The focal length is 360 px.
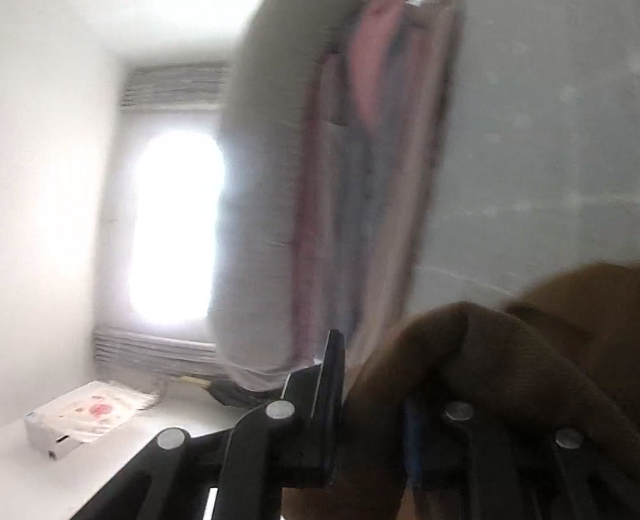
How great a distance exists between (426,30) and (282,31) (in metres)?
0.238

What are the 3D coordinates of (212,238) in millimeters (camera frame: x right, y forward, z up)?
(-215, 686, 42)

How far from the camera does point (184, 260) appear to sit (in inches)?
96.50

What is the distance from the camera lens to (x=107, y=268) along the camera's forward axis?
2.512m

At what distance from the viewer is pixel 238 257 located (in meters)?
0.689

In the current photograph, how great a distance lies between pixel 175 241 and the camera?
2.454m

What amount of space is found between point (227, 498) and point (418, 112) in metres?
0.535

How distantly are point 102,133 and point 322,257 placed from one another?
2.625 m

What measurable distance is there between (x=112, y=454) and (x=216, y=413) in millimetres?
847

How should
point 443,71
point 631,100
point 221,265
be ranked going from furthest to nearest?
point 221,265
point 443,71
point 631,100

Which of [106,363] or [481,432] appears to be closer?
[481,432]

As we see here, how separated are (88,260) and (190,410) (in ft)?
4.506

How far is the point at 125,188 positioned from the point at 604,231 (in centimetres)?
296.4

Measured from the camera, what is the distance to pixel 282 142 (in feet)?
1.941

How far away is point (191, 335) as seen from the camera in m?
2.449

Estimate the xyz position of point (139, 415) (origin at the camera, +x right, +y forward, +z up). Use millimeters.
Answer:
(-1245, 2022, -1033)

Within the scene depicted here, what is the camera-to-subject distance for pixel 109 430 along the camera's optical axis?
1.630 metres

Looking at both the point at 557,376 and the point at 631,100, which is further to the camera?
the point at 631,100

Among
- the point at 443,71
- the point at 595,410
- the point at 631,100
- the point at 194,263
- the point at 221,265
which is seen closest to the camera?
the point at 595,410

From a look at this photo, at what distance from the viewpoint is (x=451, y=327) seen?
0.086 metres

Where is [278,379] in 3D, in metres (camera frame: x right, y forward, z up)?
(-0.101, 0.788, -0.274)

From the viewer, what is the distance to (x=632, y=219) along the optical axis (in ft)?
0.422
